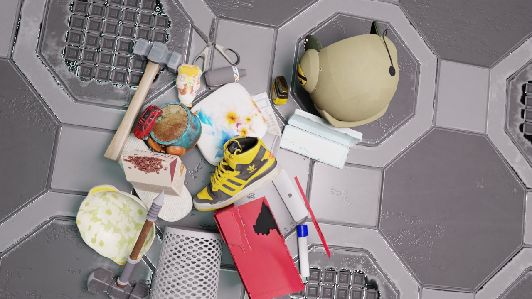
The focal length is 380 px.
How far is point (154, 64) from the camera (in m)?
0.941
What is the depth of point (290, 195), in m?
1.032
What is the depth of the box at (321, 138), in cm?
102.6
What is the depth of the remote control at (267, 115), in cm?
104.3
